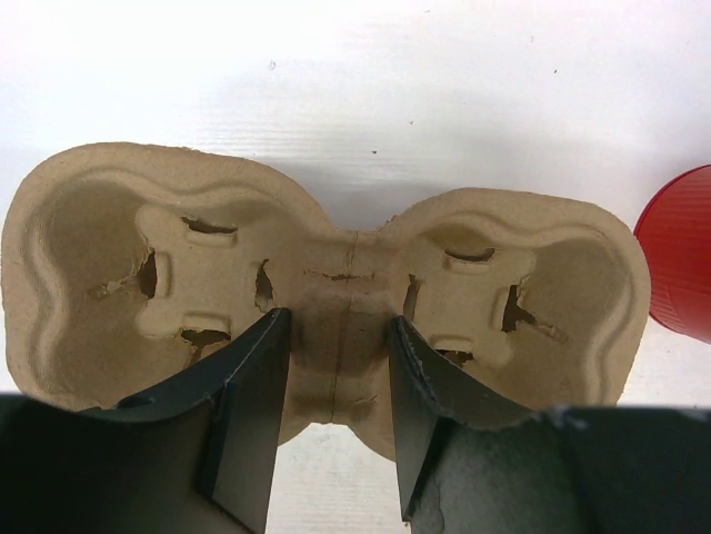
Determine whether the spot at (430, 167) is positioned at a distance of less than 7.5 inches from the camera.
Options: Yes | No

No

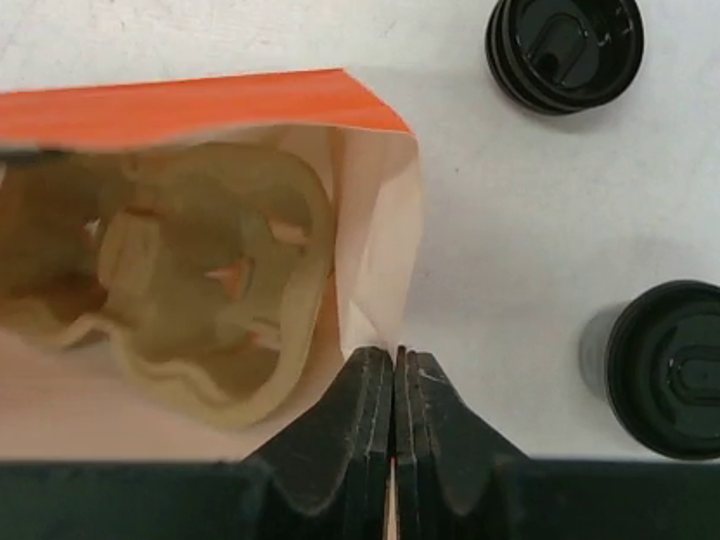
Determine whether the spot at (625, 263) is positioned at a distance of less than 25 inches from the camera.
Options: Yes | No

Yes

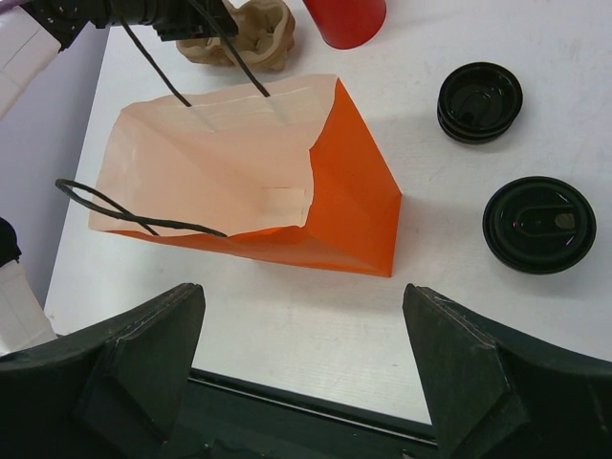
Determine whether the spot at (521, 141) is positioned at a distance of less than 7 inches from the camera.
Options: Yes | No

No

